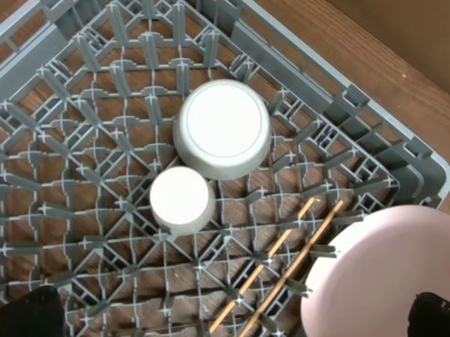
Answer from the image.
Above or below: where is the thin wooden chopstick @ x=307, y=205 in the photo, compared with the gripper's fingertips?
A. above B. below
A

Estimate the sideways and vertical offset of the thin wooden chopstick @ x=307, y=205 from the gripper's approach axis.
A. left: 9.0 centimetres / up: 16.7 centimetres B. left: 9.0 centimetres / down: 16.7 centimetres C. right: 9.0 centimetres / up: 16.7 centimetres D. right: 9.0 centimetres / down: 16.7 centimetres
D

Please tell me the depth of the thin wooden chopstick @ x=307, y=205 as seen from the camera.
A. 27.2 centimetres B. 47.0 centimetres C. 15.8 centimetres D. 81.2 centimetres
B

